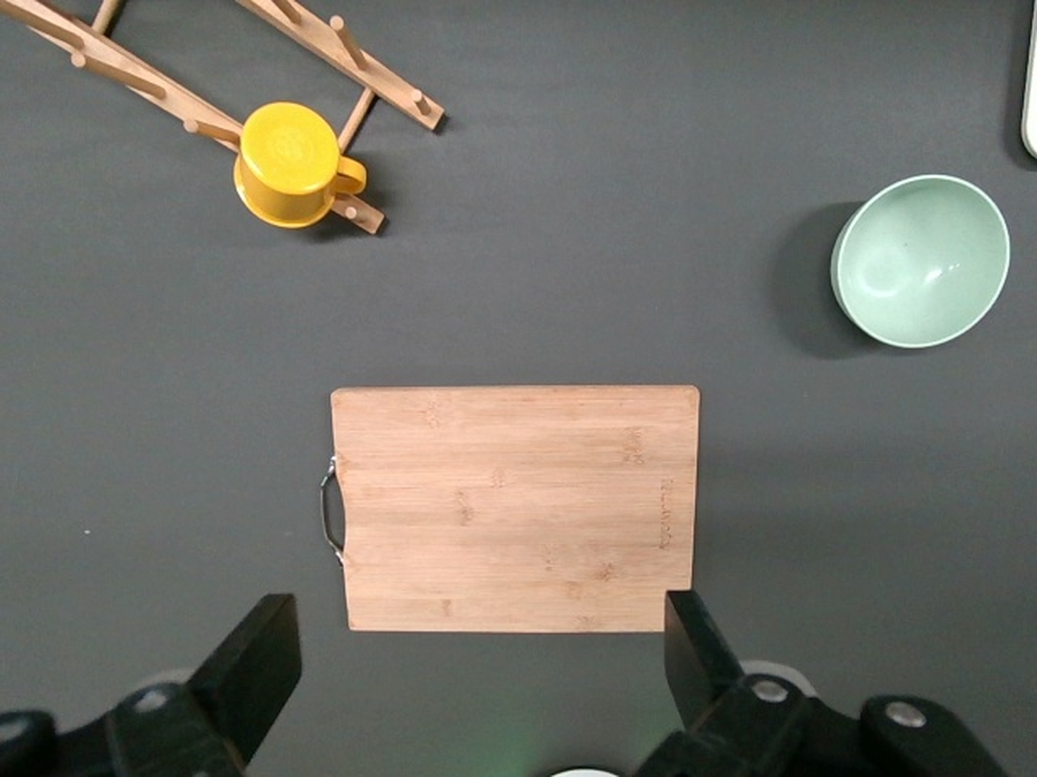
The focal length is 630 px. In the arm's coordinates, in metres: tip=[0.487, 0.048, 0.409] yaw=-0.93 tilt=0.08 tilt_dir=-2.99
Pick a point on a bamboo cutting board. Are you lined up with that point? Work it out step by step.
Bamboo cutting board: pixel (530, 509)
Going straight down, the gripper lands at: (529, 392)
Offset right in the image ≈ -0.001 m
Offset up in the image ≈ -0.110 m
Image right, in the arm's axes = (cos(yaw), sin(yaw)) = (cos(-0.93), sin(-0.93)) = (0.598, -0.802)
Image up, in the arm's axes = (-sin(yaw), cos(yaw)) = (0.802, 0.598)
Move = offset right × image right + offset up × image up = -0.001 × (0.598, -0.802) + (-0.110) × (0.802, 0.598) = (-0.089, -0.065) m
Goal = tip + move = (0.487, 0.048) + (-0.089, -0.065) = (0.398, -0.017) m
Distance to move = √((-0.089)² + (-0.065)²) = 0.110 m
Lined up (within 0.02 m)? 0.110 ≥ 0.02, so no
